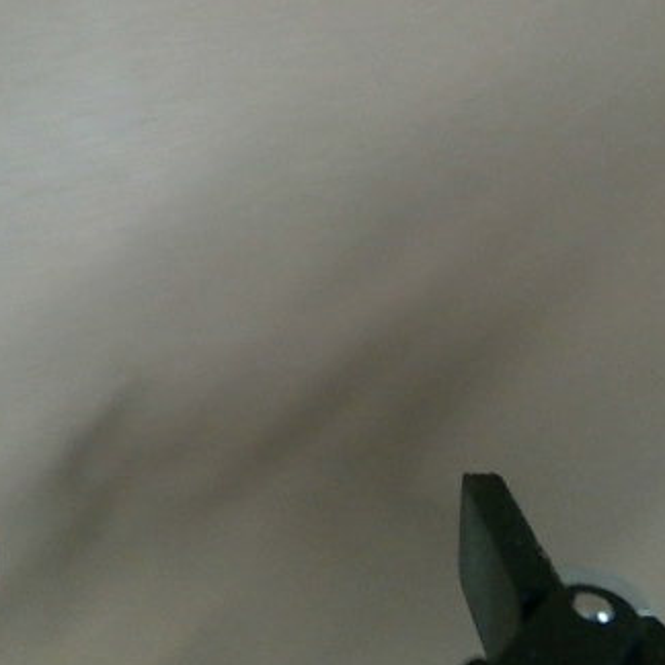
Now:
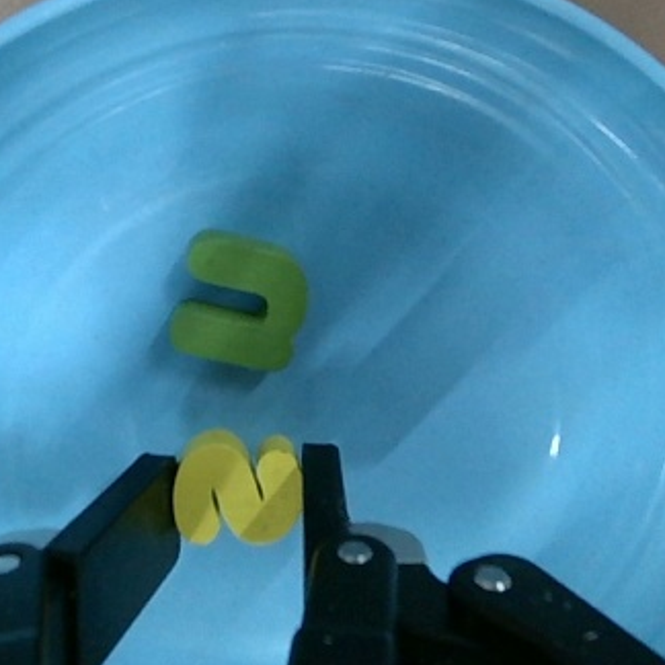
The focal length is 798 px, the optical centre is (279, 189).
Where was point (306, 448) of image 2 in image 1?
on the gripper
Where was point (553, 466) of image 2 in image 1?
out of view
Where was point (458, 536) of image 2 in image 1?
out of view
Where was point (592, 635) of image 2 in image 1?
on the gripper
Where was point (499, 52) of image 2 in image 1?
out of view
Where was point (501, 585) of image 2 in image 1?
on the gripper
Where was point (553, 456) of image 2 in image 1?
out of view
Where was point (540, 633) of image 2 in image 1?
on the gripper
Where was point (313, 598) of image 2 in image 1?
on the gripper
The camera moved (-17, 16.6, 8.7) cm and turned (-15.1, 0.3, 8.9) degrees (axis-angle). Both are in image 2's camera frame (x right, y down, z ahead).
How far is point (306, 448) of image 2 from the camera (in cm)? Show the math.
In image 1: it moves with the camera, so can't triangulate
Estimated depth ≈ 15.8 cm
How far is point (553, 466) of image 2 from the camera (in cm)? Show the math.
In image 1: out of view, so can't triangulate
Estimated depth ≈ 16.6 cm
